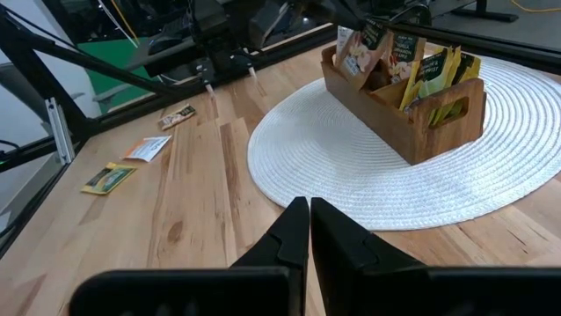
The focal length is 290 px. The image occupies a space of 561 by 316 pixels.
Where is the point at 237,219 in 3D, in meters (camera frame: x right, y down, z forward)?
(-0.044, 0.064, 0.300)

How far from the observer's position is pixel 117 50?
2.653 metres

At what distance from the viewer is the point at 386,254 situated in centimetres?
6.3

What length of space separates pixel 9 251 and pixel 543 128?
642mm

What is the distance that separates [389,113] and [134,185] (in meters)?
0.363

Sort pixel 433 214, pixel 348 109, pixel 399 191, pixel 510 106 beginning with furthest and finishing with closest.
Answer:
pixel 348 109
pixel 510 106
pixel 399 191
pixel 433 214

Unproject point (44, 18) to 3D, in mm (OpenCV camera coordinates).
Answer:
(-2139, -1259, 2627)

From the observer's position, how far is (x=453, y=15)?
2805mm

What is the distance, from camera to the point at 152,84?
656mm

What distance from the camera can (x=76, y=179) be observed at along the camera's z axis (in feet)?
1.667

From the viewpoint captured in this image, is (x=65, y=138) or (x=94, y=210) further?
(x=65, y=138)

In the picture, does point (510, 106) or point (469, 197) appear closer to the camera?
point (469, 197)

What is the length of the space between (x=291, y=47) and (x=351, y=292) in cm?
70.3

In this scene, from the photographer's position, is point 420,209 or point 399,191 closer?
point 420,209

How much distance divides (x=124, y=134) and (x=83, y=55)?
0.176m

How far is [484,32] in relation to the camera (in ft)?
7.449

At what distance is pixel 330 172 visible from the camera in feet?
1.018

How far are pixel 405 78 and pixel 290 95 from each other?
221 mm

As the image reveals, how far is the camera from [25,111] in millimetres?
2107

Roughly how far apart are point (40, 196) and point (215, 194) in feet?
1.194

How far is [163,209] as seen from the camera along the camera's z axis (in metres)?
0.354

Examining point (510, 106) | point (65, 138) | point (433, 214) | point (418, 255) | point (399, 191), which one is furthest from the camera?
point (65, 138)

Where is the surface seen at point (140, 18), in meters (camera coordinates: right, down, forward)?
(-1.389, -1.377, 2.859)
